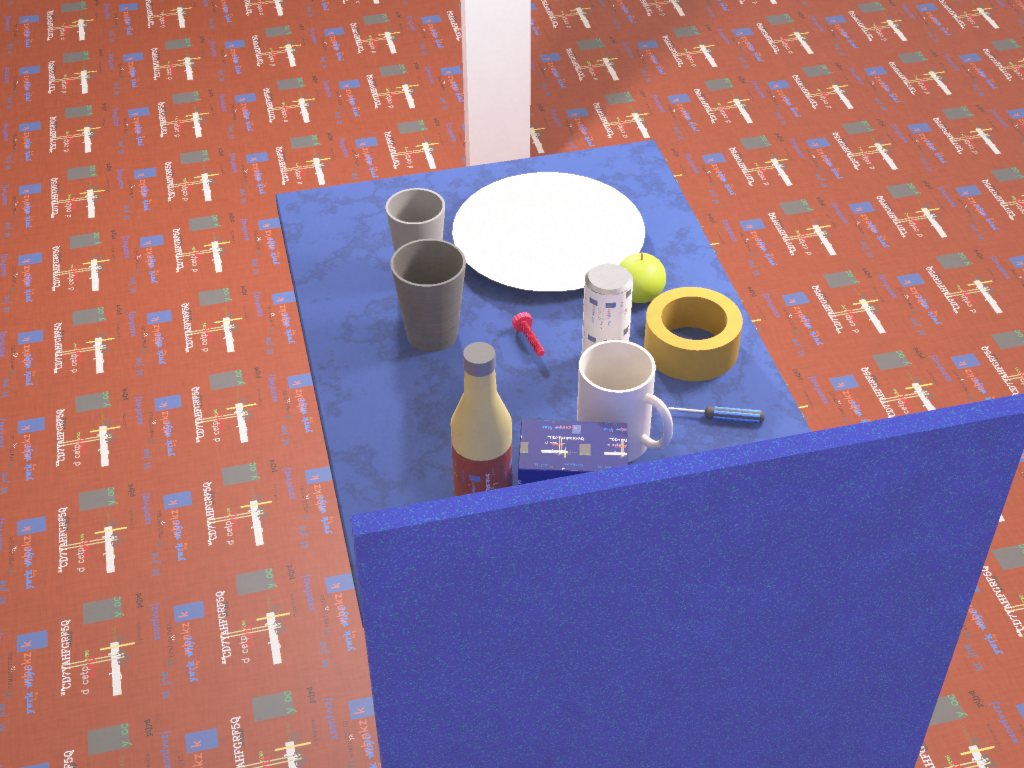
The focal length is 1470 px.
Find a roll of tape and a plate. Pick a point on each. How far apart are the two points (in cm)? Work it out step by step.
Roll of tape: pixel (695, 314), depth ≈ 173.3 cm
Plate: pixel (546, 230), depth ≈ 187.7 cm
Offset in the image plane ≈ 20.7 cm
Depth offset = 187.7 − 173.3 = 14.4 cm
Distance = √(offset in the image plane² + depth offset²) = √(20.7² + 14.4²) = 25.2 cm
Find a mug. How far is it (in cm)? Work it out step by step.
Location: (622, 406)
Edges: (577, 413), (653, 390)
Size in the image = √((653 − 577)² + (413 − 390)²) = 79 px
True size ≈ 8.7 cm
Depth = focal length × true size ÷ size in the image = 1470 × 8.7 ÷ 79 = 161.9 cm
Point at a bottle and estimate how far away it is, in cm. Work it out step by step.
Location: (480, 427)
Edges: (451, 419), (510, 419)
Size in the image = 510 − 451 = 59 px
True size ≈ 5.7 cm
Depth = focal length × true size ÷ size in the image = 1470 × 5.7 ÷ 59 = 142.0 cm
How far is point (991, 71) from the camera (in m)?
3.500
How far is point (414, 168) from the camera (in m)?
3.229
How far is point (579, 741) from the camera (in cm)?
133.5
